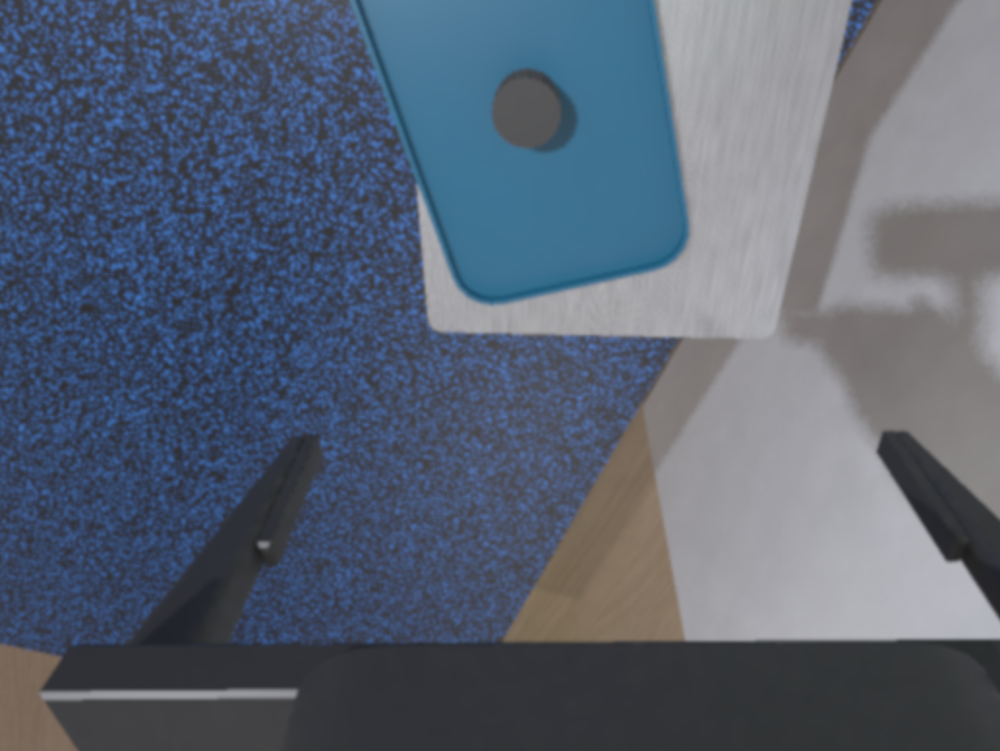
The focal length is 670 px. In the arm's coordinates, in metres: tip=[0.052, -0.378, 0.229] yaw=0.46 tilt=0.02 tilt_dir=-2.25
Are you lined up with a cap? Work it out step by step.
Cap: at (527, 109)
Where the gripper would land: (567, 80)
Error right in the image ≈ -0.022 m
Error up in the image ≈ -0.009 m
Image right, in the arm's axes = (cos(yaw), sin(yaw)) = (cos(0.46), sin(0.46)) = (0.896, 0.444)
Image up, in the arm's axes = (-sin(yaw), cos(yaw)) = (-0.444, 0.896)
Move = error right × image right + error up × image up = -0.022 × (0.896, 0.444) + (-0.009) × (-0.444, 0.896) = (-0.016, -0.018) m
New position = tip + move = (0.052, -0.378) + (-0.016, -0.018) = (0.036, -0.396) m
Length of the move = √((-0.016)² + (-0.018)²) = 0.024 m
Lined up (within 0.02 m)? 0.024 ≥ 0.02, so no
